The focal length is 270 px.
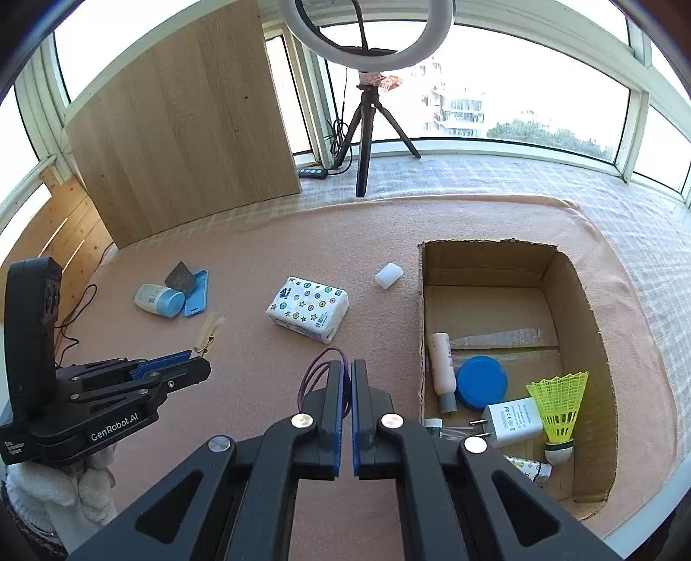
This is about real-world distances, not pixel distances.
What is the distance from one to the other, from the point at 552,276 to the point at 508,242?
7.4 cm

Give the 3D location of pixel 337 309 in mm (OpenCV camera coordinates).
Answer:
(-9, 9, 264)

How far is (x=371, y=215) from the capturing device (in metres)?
0.38

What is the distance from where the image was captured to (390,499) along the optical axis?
0.17 metres

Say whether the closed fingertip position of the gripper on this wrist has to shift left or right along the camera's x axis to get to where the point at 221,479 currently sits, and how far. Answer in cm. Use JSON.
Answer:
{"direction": "left", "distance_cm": 3.3}

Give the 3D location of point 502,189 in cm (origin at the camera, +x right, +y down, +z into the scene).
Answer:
(27.9, -19.8, 38.8)

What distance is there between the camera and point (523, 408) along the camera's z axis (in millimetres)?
169

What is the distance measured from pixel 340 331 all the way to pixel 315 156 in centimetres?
40.6

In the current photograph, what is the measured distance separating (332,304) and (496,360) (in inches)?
6.49

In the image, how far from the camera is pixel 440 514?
0.132ft

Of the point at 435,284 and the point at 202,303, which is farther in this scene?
the point at 202,303

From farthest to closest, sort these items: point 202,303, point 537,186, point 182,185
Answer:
point 182,185, point 537,186, point 202,303

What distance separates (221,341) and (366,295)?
0.591ft

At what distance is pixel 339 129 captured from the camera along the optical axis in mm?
419

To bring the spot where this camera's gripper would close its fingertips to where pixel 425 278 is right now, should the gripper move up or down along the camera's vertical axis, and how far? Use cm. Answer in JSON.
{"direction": "up", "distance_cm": 5.9}

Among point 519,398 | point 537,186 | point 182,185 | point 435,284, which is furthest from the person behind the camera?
point 182,185

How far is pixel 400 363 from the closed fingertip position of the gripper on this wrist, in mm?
126

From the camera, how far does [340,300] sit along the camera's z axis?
26.5 cm

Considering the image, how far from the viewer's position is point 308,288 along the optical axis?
0.917 ft

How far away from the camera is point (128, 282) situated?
410 millimetres

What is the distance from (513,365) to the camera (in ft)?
0.70

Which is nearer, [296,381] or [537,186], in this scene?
[296,381]

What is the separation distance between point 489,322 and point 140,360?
0.32 meters

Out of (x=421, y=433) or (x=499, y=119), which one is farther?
(x=499, y=119)

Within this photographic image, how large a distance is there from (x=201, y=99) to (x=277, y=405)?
49.0 cm

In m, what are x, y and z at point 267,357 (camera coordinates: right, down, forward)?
(-0.083, 0.061, 0.269)

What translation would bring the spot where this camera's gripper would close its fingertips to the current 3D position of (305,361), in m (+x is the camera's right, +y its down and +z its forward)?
(-0.042, 0.025, 0.130)
